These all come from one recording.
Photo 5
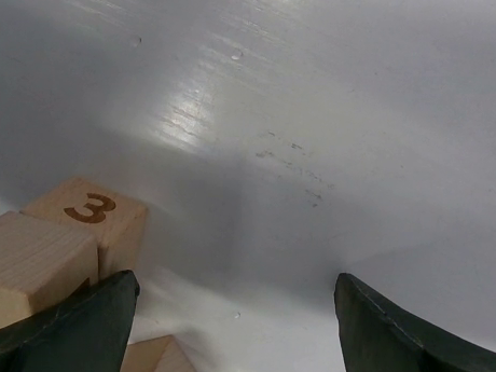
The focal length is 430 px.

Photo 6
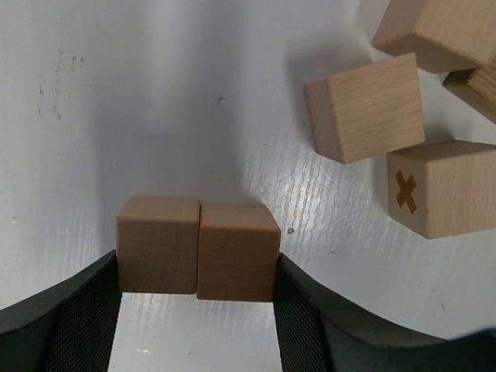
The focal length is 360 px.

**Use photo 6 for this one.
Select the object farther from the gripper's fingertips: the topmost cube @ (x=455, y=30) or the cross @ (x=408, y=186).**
topmost cube

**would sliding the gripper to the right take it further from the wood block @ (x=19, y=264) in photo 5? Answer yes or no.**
Yes

